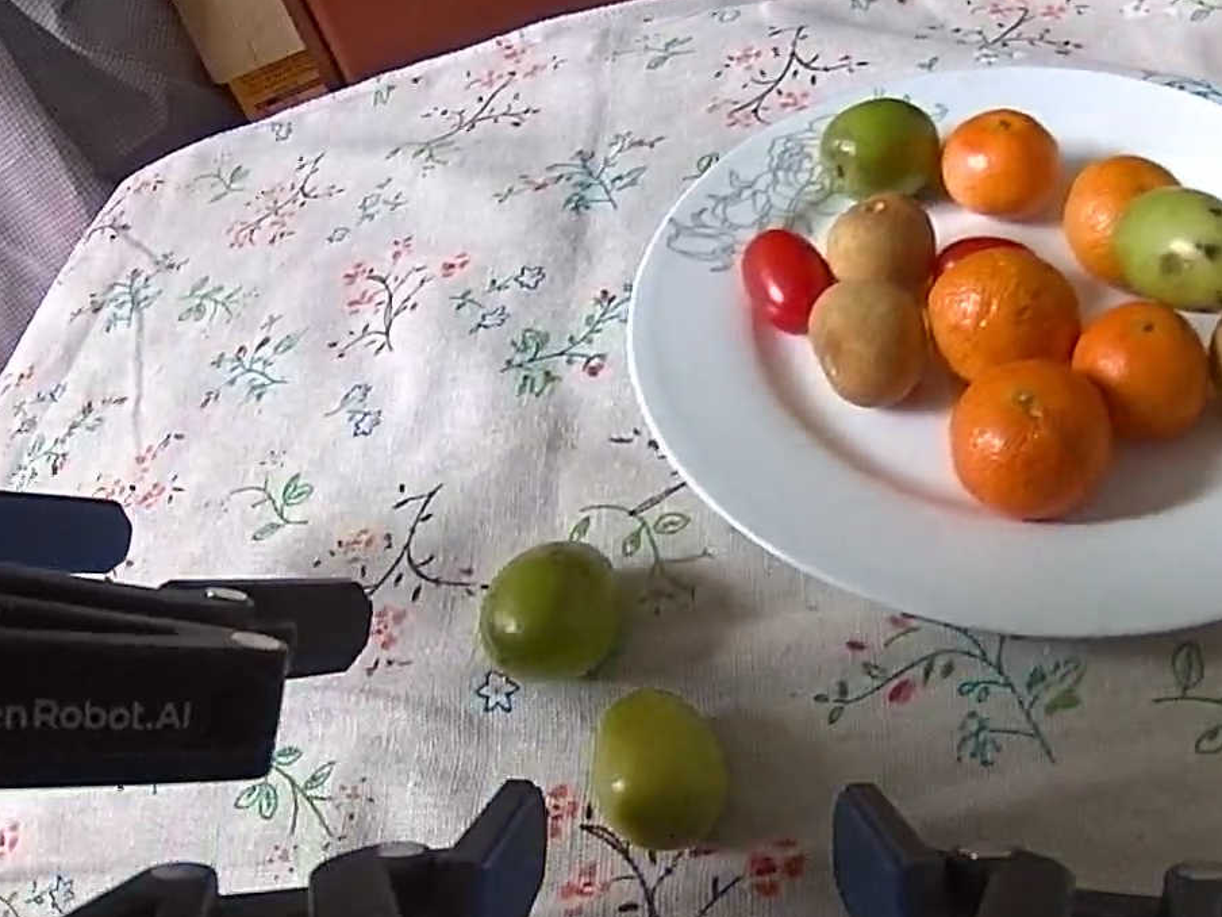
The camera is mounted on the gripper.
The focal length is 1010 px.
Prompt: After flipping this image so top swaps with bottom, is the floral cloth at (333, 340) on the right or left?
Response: left

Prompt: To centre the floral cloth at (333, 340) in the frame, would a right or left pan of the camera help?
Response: left

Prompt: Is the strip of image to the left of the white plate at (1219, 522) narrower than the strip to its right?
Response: no

